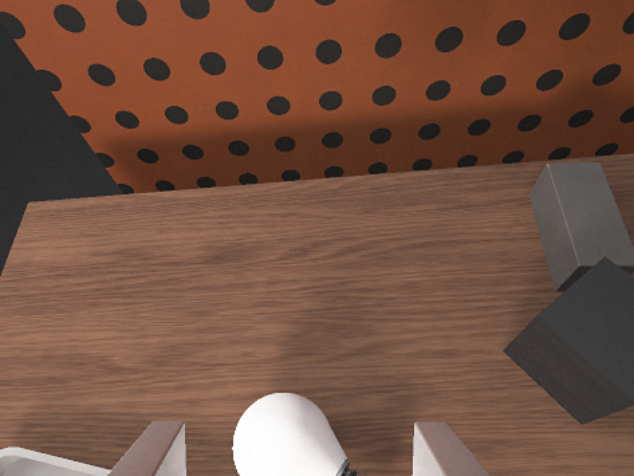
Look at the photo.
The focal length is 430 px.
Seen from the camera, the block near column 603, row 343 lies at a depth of 21cm.
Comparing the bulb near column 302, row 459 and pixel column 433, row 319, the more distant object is pixel column 433, row 319.
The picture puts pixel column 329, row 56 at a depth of 42cm.
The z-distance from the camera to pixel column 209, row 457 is 25cm.
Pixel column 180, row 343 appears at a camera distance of 29cm.
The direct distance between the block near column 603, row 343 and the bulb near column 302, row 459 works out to 16cm.
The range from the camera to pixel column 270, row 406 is 21cm.
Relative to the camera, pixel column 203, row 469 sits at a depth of 24cm.
